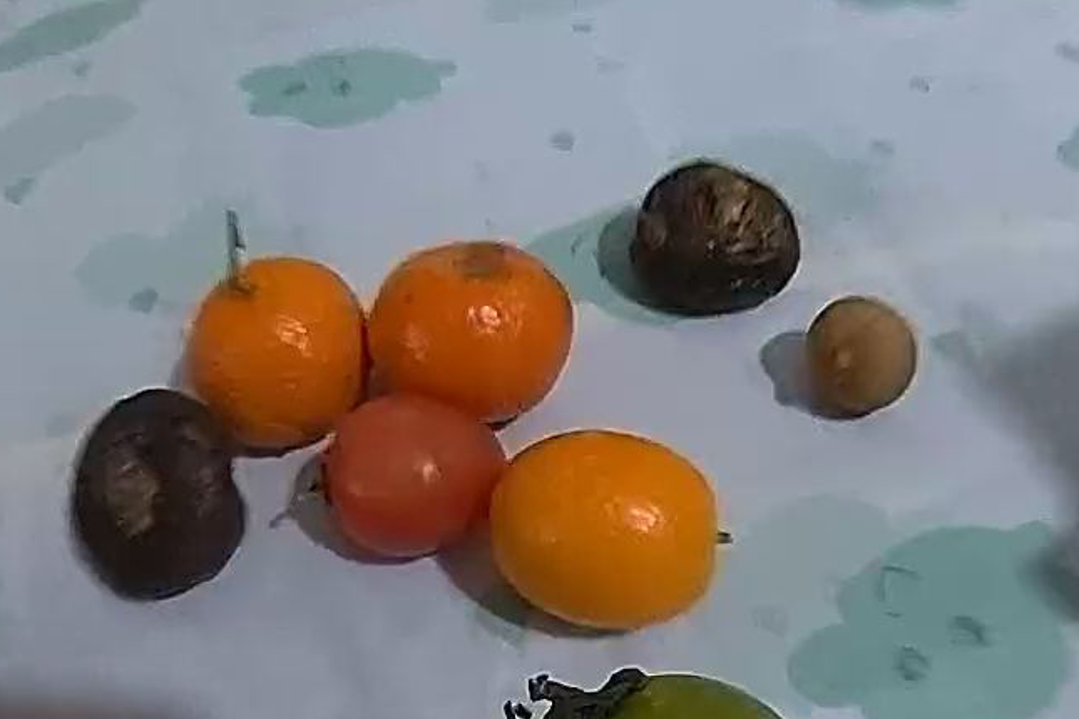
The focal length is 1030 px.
Prompt: Is the dark fruit at (154, 495) down or up from the small brown fruit at (862, 358), going by the image?
Response: down

Prompt: For a robot that picked up the dark fruit at (154, 495), which way would it carry it to reach the red tomato at (410, 475), left or right in the frame?
Response: right

Prompt: Vertical direction only, in the image: which way is the small brown fruit at (862, 358) from the red tomato at (410, 475), up or down?
Response: up

Prompt: Which way across the photo must the red tomato at (410, 475) be dragged so that it reaches the small brown fruit at (862, 358)? Answer right or left.
Response: right

Prompt: Does the small brown fruit at (862, 358) stay within the width that fits between gripper fingers opened to 5 centimetres? (yes/no)
Response: yes

